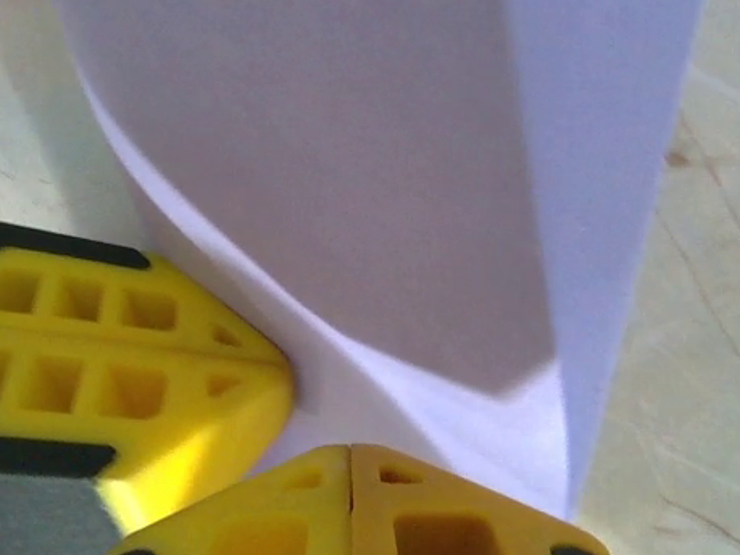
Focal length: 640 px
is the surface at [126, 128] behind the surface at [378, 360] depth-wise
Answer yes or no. yes
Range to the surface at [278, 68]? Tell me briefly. About 10.5 centimeters.
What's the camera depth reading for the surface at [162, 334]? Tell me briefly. It's about 11.2 centimeters away.
